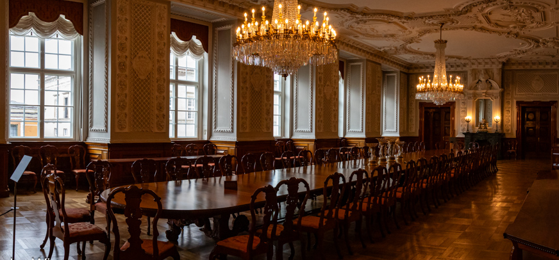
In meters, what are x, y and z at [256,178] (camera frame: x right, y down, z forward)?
(-0.25, 0.54, 4.78)

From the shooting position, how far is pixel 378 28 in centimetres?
1122

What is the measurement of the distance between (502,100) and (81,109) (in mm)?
14642

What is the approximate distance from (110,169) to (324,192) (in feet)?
8.38

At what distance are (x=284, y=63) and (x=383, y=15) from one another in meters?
4.93

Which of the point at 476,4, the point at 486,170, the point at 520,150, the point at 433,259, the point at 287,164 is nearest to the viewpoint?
the point at 433,259

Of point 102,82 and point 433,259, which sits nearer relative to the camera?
point 433,259

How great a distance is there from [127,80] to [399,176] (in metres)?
4.80

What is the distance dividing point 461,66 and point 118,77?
45.1 feet

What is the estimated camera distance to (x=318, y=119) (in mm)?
11842

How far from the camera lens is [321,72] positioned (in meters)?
11.9

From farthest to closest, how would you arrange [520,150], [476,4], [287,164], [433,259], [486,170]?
[520,150], [486,170], [476,4], [287,164], [433,259]

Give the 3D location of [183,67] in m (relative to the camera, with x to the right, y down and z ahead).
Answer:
(-2.14, -1.38, 9.62)

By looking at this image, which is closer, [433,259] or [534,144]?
[433,259]

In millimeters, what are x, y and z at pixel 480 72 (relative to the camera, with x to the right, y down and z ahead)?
(7605, -2194, 16389)

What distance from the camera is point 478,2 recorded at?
881 cm

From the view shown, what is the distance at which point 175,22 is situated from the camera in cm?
901

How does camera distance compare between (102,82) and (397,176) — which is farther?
(102,82)

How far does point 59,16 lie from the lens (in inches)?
305

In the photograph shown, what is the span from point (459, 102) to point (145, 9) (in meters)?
13.2

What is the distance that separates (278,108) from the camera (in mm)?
12138

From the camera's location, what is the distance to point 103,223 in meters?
5.02

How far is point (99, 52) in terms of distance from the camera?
7.52 meters
